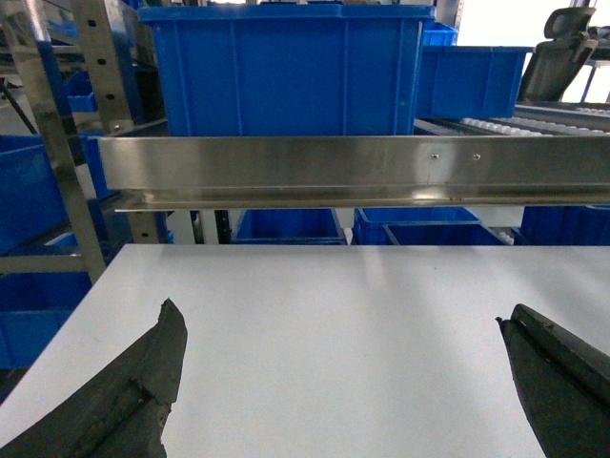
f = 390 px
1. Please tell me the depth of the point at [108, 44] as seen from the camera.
About 551 mm.
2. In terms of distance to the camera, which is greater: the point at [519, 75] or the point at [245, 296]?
The point at [519, 75].
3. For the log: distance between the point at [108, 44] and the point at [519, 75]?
About 907 mm.
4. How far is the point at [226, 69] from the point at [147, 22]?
About 101 mm.
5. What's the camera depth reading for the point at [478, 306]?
About 496 mm.
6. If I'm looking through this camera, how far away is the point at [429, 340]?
About 442 mm.
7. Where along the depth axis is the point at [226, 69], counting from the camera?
About 475 mm.
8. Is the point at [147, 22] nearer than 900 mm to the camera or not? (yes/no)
Yes.
